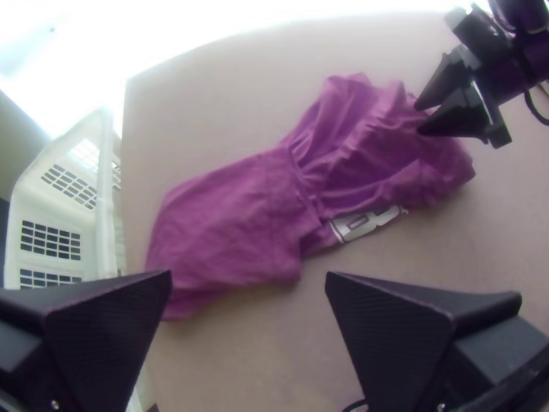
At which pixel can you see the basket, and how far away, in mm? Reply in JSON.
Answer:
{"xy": [105, 221], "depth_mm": 296}

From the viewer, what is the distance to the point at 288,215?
27.3cm

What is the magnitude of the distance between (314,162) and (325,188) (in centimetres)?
3.2

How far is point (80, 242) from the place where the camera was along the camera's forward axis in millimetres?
610

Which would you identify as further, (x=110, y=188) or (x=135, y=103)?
(x=135, y=103)

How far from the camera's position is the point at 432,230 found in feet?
0.913

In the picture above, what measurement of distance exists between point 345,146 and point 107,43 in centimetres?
62.9

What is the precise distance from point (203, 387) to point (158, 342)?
3.07 inches

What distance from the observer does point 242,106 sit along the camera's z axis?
0.381m

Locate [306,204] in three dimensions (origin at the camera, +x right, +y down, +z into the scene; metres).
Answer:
(0.034, -0.001, 0.280)

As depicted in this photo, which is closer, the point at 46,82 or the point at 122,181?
the point at 122,181

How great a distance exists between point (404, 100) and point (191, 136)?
0.303 metres

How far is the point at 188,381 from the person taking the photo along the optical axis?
24.5 cm

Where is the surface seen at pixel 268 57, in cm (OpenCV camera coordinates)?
(-0.6, -26.8, 42.2)

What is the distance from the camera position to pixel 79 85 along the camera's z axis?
53.5cm

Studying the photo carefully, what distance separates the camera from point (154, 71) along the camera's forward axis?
459 millimetres

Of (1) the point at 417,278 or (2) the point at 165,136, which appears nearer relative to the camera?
(1) the point at 417,278

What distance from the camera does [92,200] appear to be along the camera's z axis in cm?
60.1
